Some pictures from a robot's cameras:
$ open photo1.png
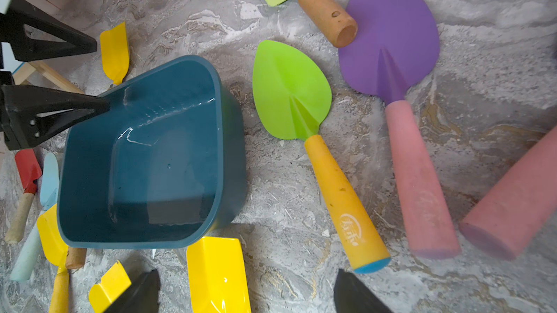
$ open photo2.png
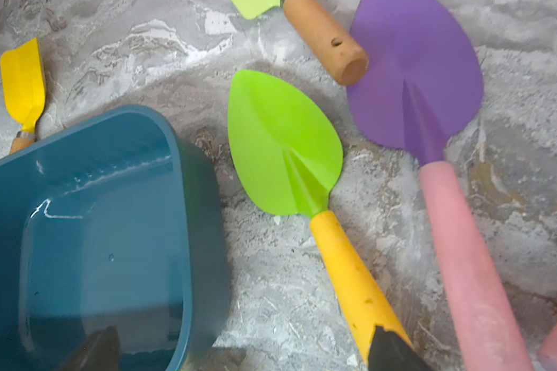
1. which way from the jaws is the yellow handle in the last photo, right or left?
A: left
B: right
B: right
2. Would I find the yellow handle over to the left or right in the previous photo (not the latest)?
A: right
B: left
A: right
